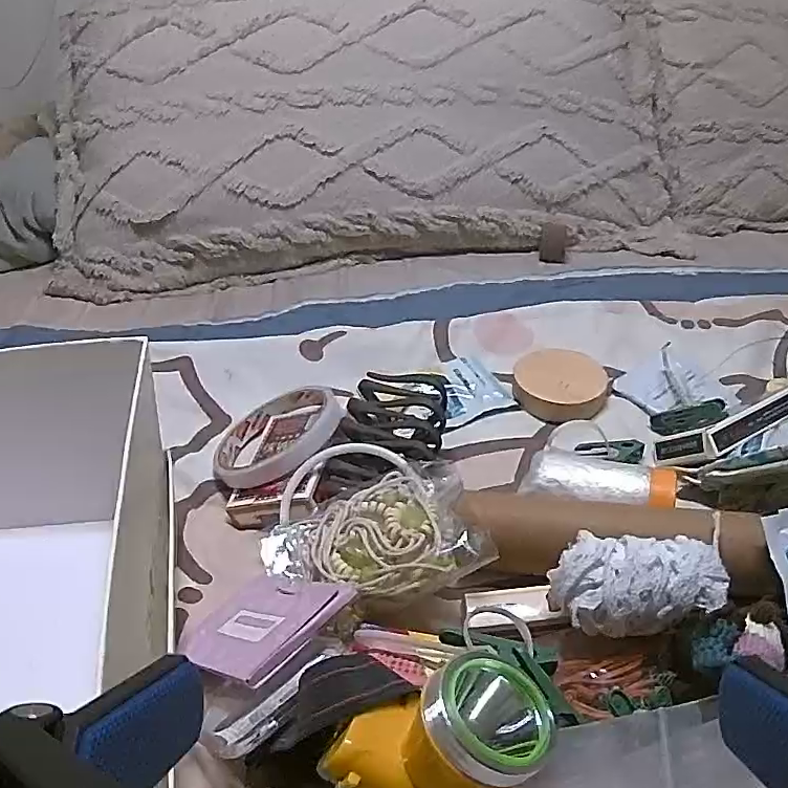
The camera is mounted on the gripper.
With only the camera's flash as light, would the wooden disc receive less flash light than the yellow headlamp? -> yes
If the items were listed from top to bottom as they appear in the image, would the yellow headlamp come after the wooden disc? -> yes
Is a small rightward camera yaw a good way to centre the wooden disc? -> yes
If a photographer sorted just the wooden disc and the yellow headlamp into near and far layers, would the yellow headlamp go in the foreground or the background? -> the foreground
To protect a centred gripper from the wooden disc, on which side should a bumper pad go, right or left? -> right
